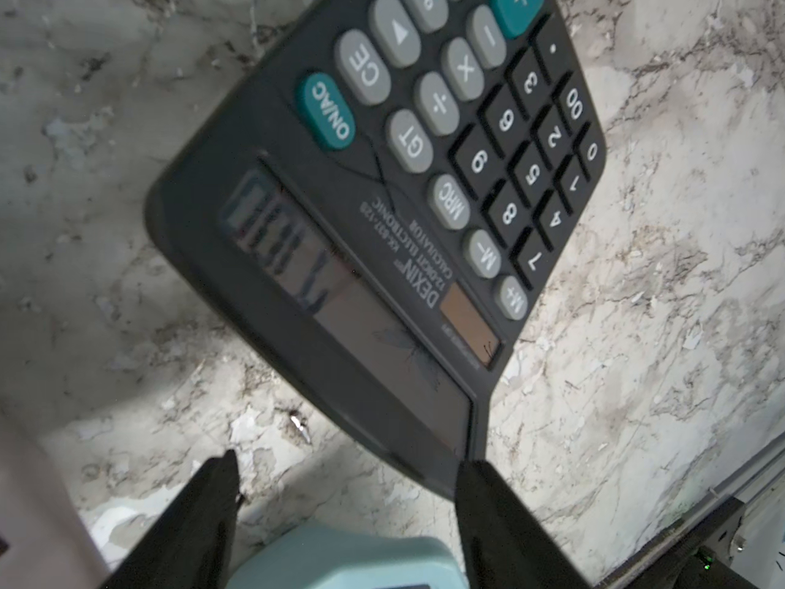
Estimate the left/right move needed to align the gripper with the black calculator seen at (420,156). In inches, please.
0.7 inches right

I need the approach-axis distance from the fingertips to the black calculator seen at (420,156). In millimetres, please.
36 millimetres

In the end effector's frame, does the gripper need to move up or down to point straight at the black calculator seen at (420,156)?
up

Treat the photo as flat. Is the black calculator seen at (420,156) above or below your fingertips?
above

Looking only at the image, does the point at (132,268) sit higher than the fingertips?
yes

